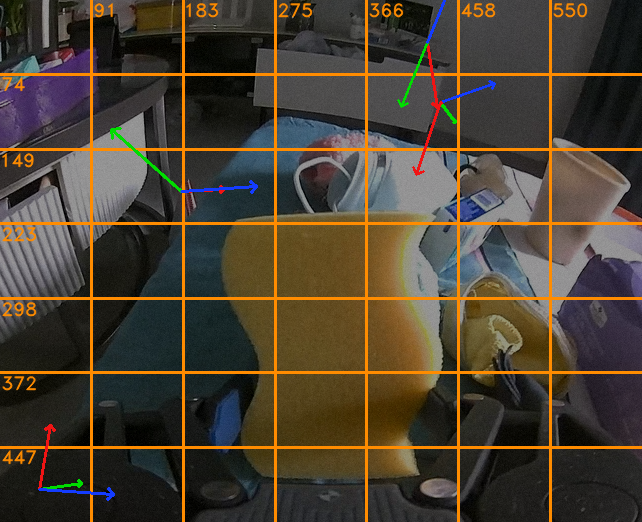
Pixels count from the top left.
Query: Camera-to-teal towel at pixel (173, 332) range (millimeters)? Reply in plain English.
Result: From where the picture was taken, the teal towel at pixel (173, 332) is about 189mm away.
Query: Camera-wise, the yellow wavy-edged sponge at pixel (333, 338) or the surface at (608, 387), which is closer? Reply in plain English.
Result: Looking at the yellow wavy-edged sponge at pixel (333, 338) and the surface at (608, 387), the camera sits closer to the yellow wavy-edged sponge at pixel (333, 338).
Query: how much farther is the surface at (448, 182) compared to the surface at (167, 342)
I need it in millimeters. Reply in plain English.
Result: Along the optical axis, the surface at (448, 182) is offset behind the surface at (167, 342) by 45mm.
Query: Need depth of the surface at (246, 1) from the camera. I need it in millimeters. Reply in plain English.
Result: The photo places the surface at (246, 1) at a depth of 1194mm.
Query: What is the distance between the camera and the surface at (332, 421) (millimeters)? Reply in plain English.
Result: The surface at (332, 421) lies at roughly 115mm from the camera.
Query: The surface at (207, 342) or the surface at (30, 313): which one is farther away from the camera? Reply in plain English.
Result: Checking the surface at (207, 342) against the surface at (30, 313), the farther from the camera turns out to be the surface at (30, 313).
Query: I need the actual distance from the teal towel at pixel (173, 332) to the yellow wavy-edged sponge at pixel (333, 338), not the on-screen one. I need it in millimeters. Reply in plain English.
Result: The straight-line distance between the teal towel at pixel (173, 332) and the yellow wavy-edged sponge at pixel (333, 338) is 116mm.
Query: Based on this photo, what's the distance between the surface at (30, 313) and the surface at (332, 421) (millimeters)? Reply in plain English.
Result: The surface at (30, 313) and the surface at (332, 421) sit about 400mm from each other.
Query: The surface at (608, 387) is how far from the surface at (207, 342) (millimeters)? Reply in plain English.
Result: The real-world distance between the surface at (207, 342) and the surface at (608, 387) is approximately 238mm.
